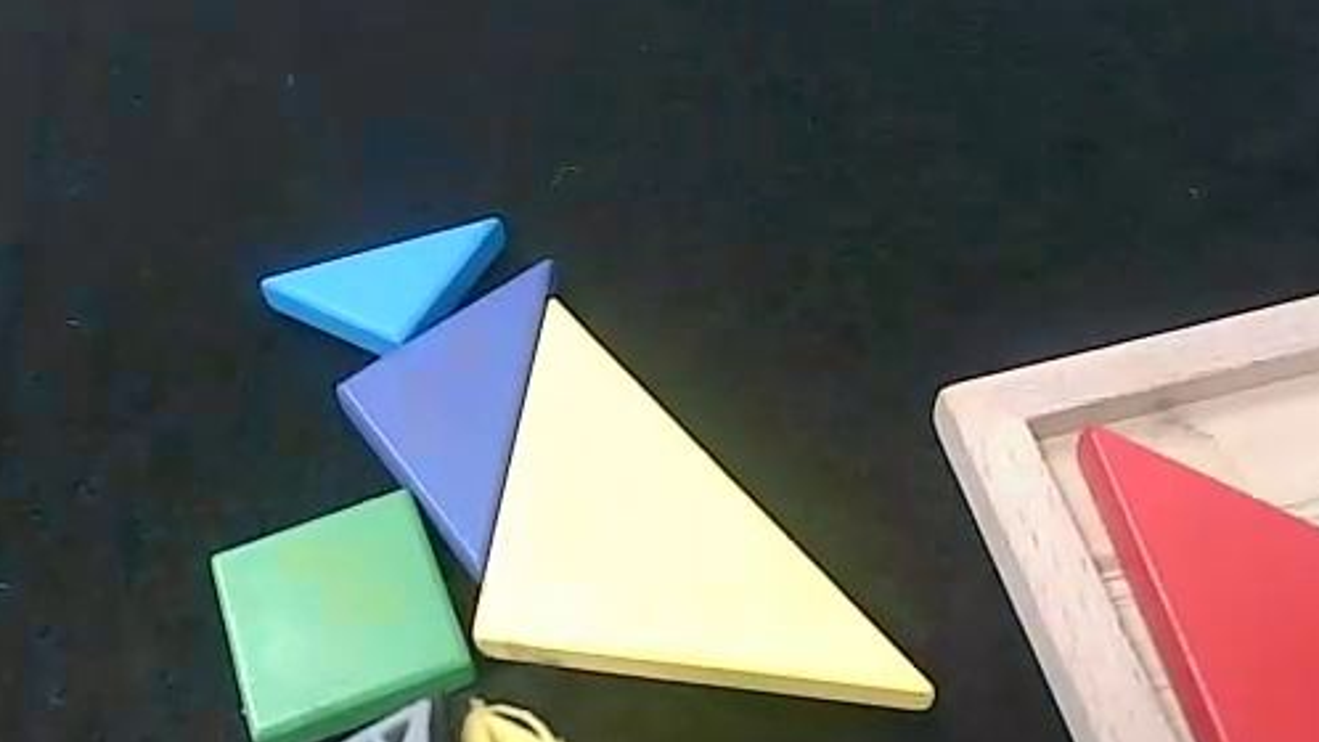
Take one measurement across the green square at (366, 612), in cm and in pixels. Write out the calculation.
Physical size ≈ 3.4 cm
Edges: (233, 661), (445, 584)
Size in the image = sqrt((445 - 233)^2 + (661 - 584)^2) = 226 px
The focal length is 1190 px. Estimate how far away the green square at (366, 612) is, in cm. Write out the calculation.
Distance = focal length * physical size / size in the image = 1190 * 3.4 / 226 = 17.9 cm
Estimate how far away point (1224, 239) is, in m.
0.199
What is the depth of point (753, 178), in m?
0.223
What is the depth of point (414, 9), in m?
0.263
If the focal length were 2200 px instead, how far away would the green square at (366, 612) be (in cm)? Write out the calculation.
Distance = focal length * physical size / size in the image = 2200 * 3.4 / 226 = 33.1 cm
